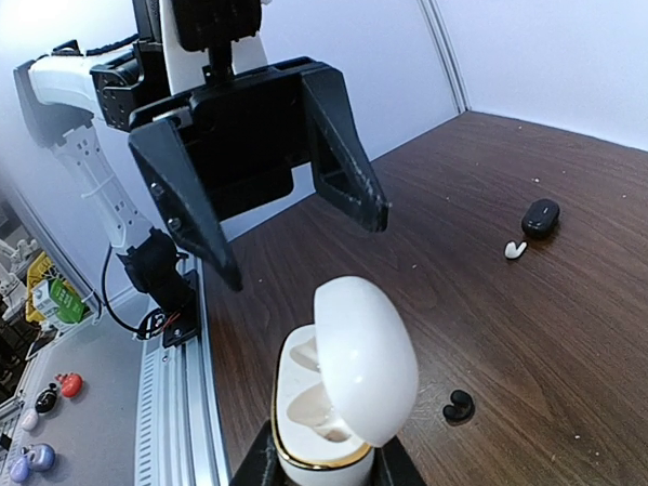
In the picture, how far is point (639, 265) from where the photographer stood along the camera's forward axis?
284 millimetres

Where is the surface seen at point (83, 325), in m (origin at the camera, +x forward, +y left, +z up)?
(0.718, 0.561, -0.192)

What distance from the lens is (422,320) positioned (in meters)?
0.372

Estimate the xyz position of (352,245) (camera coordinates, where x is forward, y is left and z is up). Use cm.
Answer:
(54.2, -4.1, -0.3)

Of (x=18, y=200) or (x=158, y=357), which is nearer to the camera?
(x=158, y=357)

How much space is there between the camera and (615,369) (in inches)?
8.92

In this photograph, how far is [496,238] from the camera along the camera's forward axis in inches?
16.61

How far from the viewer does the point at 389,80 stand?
77.6 cm

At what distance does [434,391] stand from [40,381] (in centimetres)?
79.1

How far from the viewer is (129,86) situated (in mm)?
225

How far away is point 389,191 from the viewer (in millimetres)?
633

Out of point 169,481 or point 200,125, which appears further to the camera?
point 169,481

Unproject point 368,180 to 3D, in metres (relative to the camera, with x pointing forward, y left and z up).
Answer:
(0.137, -0.017, 0.024)

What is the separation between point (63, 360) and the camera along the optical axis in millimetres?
623

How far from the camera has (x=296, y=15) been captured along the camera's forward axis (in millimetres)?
654

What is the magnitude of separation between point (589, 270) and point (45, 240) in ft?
3.087

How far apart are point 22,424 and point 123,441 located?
314 mm

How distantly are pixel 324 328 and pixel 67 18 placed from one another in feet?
2.581

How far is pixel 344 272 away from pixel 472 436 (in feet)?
0.944

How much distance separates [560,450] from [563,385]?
5.8 cm

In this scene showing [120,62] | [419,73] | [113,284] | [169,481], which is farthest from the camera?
[419,73]

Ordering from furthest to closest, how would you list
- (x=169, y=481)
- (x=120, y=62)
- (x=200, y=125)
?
1. (x=169, y=481)
2. (x=120, y=62)
3. (x=200, y=125)

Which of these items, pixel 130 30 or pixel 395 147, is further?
pixel 395 147
